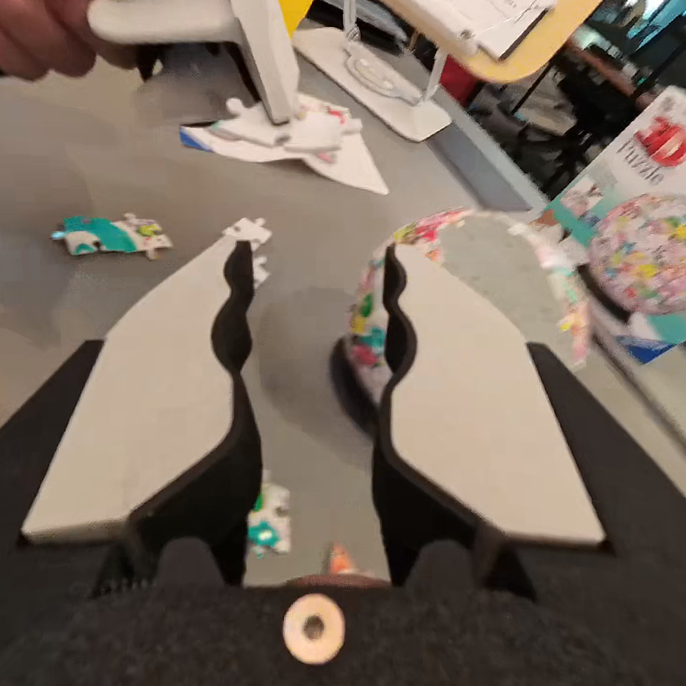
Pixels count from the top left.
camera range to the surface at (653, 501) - 7.1 centimetres
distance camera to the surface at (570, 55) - 223.9 centimetres
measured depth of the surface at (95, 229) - 27.5 centimetres
